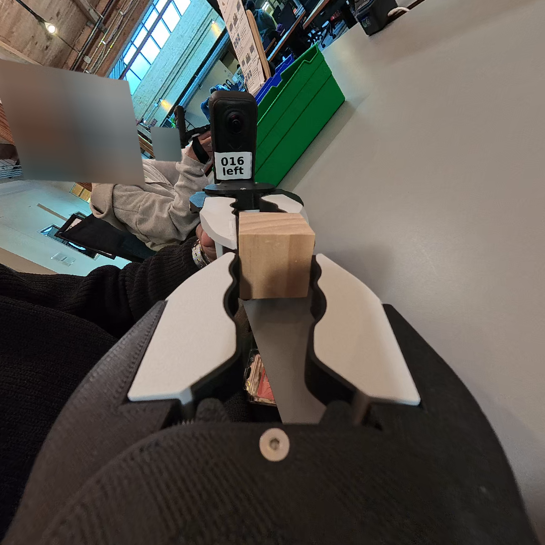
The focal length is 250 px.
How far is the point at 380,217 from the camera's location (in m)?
0.236

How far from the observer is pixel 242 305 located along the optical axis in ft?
1.204

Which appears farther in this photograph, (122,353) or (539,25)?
(539,25)

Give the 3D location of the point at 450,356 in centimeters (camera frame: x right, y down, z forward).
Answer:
(9.8, 4.6, 13.8)

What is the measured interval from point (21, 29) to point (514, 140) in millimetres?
5788

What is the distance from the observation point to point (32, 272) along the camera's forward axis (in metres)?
3.227

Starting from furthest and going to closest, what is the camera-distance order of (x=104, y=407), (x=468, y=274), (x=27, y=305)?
(x=27, y=305)
(x=468, y=274)
(x=104, y=407)

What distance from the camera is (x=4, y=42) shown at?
3317mm

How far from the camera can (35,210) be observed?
4163 mm

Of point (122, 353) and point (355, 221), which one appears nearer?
point (122, 353)

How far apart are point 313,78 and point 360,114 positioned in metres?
0.122

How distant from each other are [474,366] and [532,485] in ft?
0.151

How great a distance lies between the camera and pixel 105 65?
470.4cm

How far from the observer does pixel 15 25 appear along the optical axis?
10.882 ft

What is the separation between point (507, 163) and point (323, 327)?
0.628 ft

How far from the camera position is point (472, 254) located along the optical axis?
0.511 feet

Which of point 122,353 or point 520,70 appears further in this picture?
point 520,70

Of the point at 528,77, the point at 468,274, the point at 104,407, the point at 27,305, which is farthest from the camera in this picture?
the point at 27,305

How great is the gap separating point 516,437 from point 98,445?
5.98 inches

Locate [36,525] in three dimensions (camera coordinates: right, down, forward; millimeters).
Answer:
(-40, 43, 44)

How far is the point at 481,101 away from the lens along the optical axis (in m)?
0.216

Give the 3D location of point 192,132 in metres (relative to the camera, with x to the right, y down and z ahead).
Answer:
(-0.264, -0.464, 0.831)

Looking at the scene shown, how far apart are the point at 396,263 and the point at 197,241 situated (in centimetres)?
25.7
